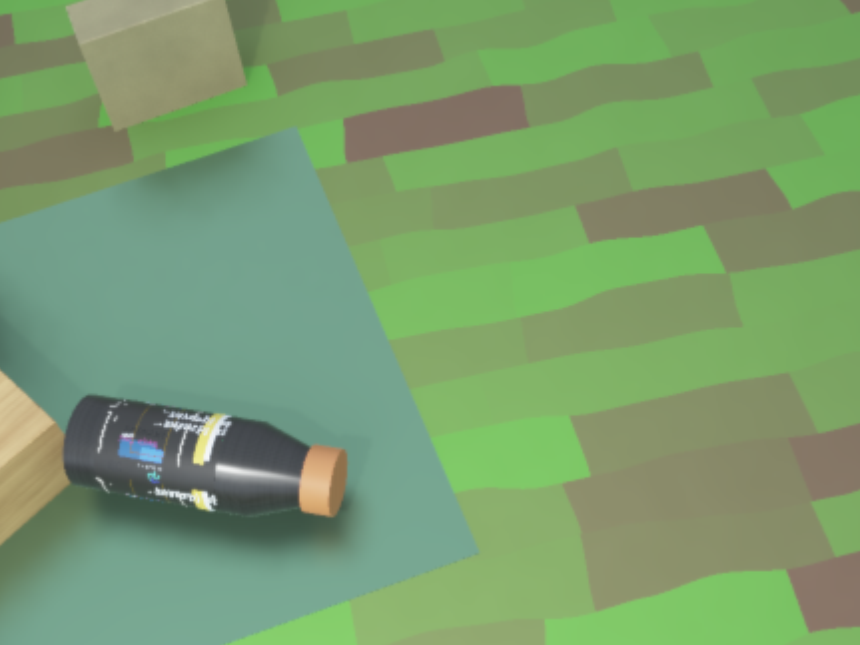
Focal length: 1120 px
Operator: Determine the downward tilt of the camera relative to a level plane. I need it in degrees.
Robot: 54 degrees
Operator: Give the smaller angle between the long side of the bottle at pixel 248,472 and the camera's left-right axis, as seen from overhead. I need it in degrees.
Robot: 12 degrees
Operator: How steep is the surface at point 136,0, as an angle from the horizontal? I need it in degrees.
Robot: 0 degrees
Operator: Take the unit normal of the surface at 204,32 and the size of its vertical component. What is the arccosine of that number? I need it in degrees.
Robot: 90 degrees
